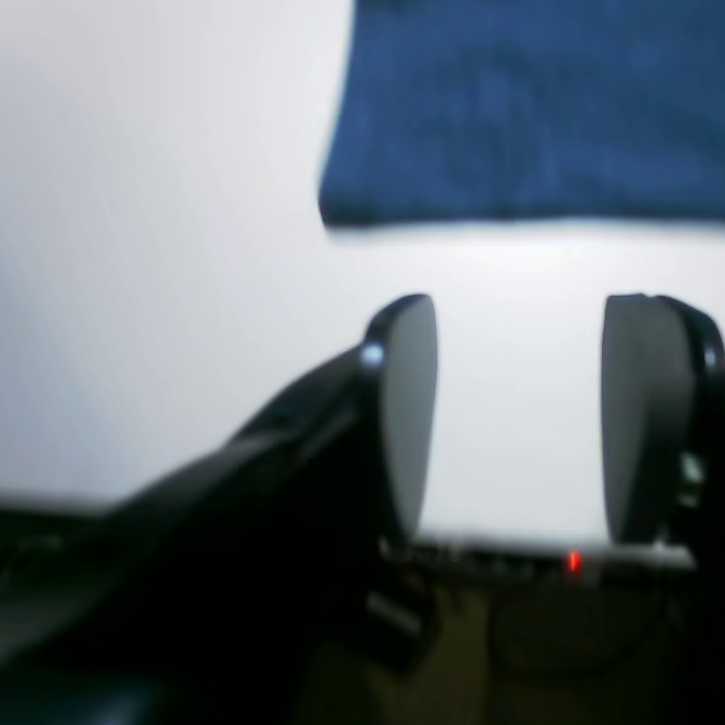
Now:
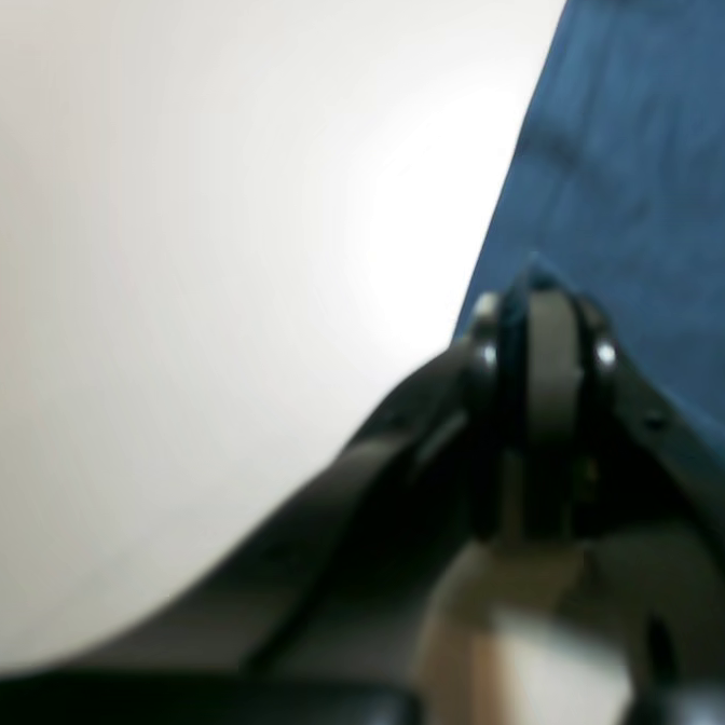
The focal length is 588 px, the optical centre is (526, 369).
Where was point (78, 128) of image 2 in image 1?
[46, 50]
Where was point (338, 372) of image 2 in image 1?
[293, 167]
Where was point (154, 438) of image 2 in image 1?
[176, 259]
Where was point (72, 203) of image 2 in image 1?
[63, 109]
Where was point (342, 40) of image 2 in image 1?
out of view
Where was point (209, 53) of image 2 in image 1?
out of view
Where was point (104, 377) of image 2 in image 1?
[128, 228]
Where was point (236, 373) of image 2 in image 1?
[219, 194]
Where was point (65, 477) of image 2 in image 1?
[126, 305]
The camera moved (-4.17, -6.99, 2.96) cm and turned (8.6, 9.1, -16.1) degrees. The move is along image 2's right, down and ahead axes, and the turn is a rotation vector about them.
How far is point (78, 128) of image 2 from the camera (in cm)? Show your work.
In image 1: (46, 50)
Lens distortion: too large to triangulate
Depth by eye ≈ 19.8 cm
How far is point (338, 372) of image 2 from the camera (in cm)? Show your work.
In image 1: (293, 167)
Lens distortion: small
Corrected for the turn = (293, 167) rotated by (-8.6, -9.1, 16.1) degrees = (249, 180)
Disparity in y = 180 - 372 = -192 px
Pixels from centre = 180 - 369 = -189 px
Depth = (focal length · move down - pixels from centre · move ahead) / disparity = (588 · (-6.99) - (-189) · 2.96) / (-192) = (-4110.12 - (-559.44)) / (-192) = -3550.68 / (-192) = 18.5 cm
